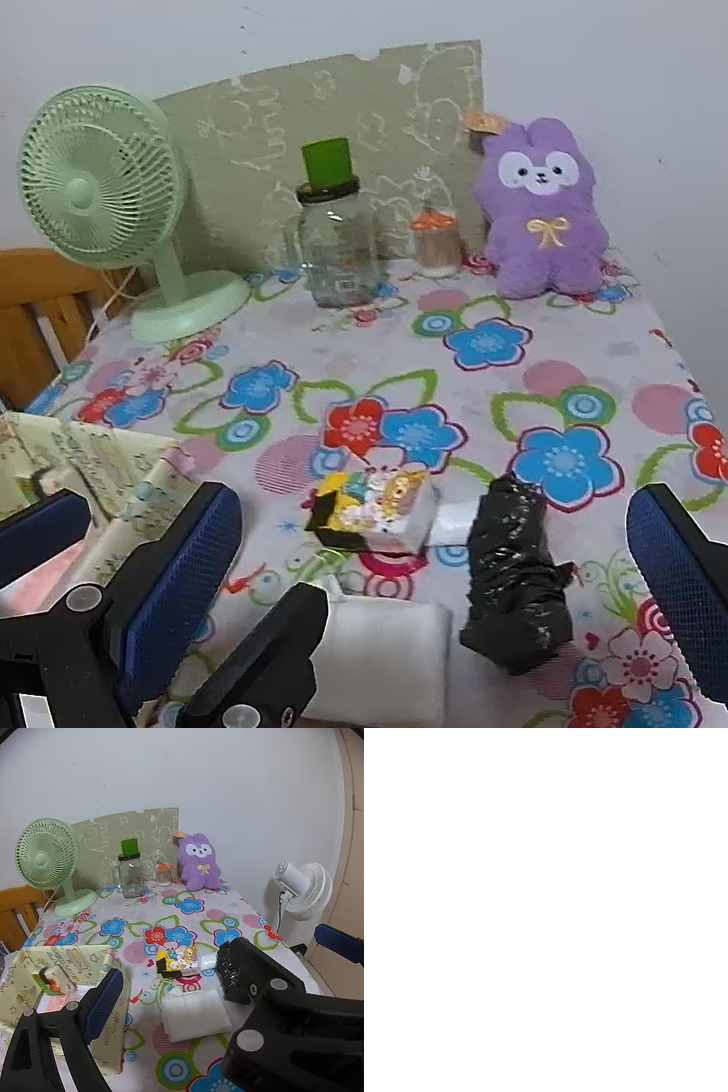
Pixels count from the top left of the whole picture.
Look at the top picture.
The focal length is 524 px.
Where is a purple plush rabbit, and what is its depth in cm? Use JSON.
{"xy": [544, 208], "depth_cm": 53.4}
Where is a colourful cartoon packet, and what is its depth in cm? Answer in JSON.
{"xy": [374, 508], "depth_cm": 29.3}
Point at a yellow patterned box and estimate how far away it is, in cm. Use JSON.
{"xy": [99, 454], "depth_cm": 27.6}
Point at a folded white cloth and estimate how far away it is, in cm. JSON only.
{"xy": [386, 657], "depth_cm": 21.7}
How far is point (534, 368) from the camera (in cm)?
44.4
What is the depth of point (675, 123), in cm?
58.0
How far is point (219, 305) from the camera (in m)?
0.611
